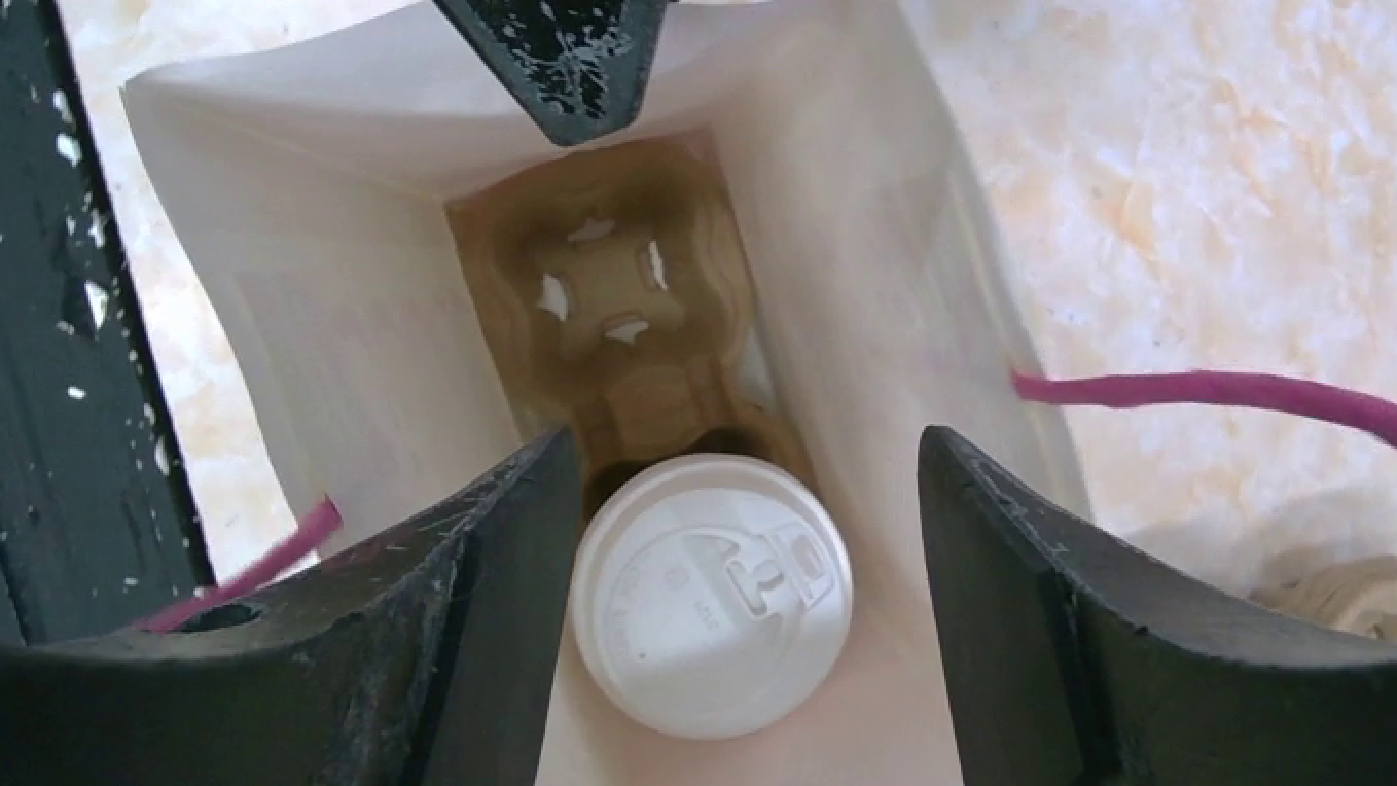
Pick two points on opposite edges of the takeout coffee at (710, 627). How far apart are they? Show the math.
True size ≈ 8.8 cm
Edges: (710, 453), (710, 739)
Apparent size = 739 - 453 = 286 px
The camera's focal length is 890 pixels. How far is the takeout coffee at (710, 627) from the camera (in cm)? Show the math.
Distance = focal length * true size / apparent size = 890 * 8.8 / 286 = 27.4 cm
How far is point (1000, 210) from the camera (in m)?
0.447
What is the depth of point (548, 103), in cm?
10.7
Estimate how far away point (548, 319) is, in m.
0.379
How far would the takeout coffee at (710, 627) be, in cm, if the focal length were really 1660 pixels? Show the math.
Distance = focal length * true size / apparent size = 1660 * 8.8 / 286 = 51.1 cm
